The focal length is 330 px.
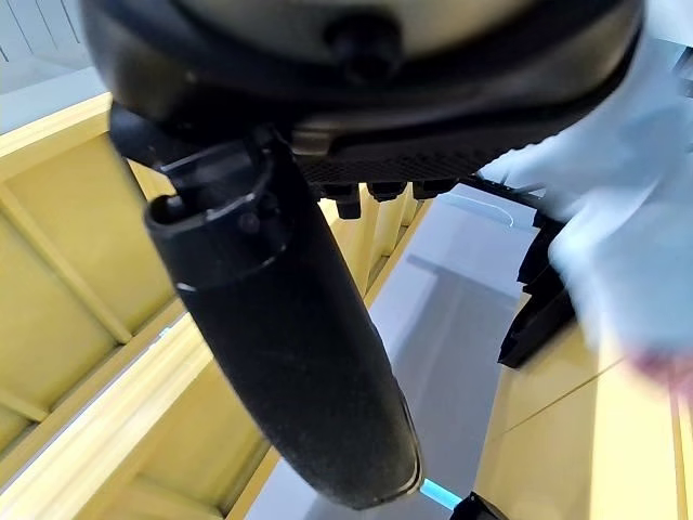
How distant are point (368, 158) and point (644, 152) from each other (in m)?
0.19

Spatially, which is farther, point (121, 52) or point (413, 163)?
point (413, 163)

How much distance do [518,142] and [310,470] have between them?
0.269 feet

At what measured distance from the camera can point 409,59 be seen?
49 mm

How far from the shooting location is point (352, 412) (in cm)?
7.0

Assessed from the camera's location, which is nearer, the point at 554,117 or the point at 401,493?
the point at 554,117

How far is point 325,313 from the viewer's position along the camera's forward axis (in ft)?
0.20

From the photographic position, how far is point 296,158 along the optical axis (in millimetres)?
63

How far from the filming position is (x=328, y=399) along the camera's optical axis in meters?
0.07

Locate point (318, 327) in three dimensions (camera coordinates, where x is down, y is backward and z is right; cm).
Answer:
(1.1, -6.1, -0.5)

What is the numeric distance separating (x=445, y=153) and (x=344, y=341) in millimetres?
42

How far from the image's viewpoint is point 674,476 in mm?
227

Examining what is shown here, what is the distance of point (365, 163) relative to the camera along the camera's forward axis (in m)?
0.07

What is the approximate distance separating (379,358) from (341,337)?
1.3cm

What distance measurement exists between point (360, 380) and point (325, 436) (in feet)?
0.05

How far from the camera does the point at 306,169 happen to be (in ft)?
0.23

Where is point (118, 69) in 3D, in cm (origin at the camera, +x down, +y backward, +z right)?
(-2.8, -4.8, -3.3)

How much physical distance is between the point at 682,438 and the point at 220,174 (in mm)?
357

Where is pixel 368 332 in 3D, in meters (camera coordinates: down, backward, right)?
(0.013, -0.068, 0.005)

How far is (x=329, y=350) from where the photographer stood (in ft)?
0.21

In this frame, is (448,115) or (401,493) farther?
(401,493)
